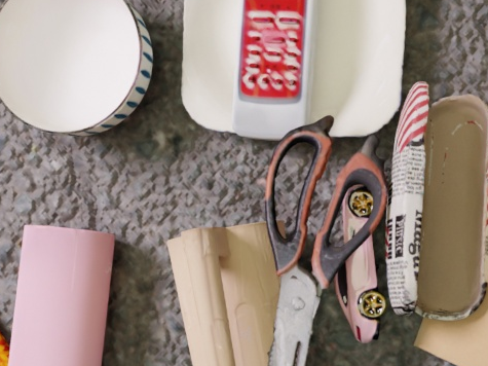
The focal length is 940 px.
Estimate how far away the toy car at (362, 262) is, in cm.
67.5
